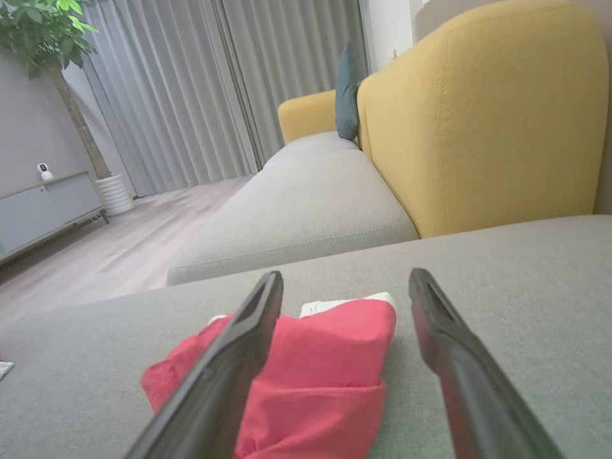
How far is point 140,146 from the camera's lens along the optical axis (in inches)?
158.49

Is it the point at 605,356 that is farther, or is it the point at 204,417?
the point at 605,356

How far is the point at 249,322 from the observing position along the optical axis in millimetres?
86

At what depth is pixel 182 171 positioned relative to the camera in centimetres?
407.8

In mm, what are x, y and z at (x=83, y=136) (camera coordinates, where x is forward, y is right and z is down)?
(3302, -2144, -890)

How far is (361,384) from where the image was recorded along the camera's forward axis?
18.6cm

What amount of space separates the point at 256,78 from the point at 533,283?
3864 millimetres

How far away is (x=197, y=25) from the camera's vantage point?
11.566 ft

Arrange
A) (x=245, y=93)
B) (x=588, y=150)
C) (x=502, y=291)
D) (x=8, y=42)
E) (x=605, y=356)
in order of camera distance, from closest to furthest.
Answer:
(x=605, y=356)
(x=502, y=291)
(x=588, y=150)
(x=8, y=42)
(x=245, y=93)

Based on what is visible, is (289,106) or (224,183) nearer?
(289,106)

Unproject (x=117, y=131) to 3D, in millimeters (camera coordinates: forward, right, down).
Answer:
(3981, -2190, -1135)

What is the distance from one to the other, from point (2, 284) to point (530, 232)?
2858mm

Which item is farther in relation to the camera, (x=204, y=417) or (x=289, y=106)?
(x=289, y=106)

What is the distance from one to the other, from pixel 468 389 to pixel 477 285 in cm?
28.3

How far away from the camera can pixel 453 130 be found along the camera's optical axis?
50.6cm

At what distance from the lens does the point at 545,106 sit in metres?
0.468

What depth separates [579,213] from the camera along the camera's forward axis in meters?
0.524

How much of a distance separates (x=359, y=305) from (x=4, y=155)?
11.480ft

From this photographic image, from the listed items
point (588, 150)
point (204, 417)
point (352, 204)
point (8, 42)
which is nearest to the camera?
point (204, 417)

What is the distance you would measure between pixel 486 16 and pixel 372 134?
2.812 ft

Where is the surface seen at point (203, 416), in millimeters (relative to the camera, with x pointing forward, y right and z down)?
(61, -20, 37)

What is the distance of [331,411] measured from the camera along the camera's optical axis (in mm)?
167

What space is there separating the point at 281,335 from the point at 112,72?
450.9 cm
